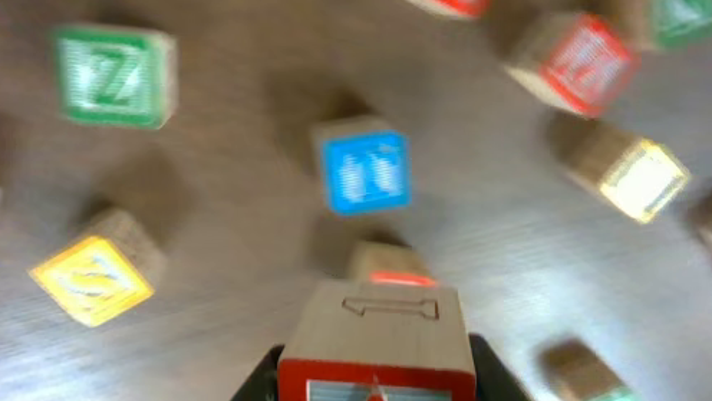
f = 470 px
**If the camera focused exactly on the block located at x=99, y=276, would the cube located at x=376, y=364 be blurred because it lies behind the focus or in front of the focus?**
In front of the focus.

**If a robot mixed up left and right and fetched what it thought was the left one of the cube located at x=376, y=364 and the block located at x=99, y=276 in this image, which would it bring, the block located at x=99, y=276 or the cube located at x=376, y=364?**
The cube.

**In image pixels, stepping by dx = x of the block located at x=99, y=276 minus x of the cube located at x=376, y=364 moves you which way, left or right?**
Left.

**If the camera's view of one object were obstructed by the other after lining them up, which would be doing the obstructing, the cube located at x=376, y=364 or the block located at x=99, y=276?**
The cube.

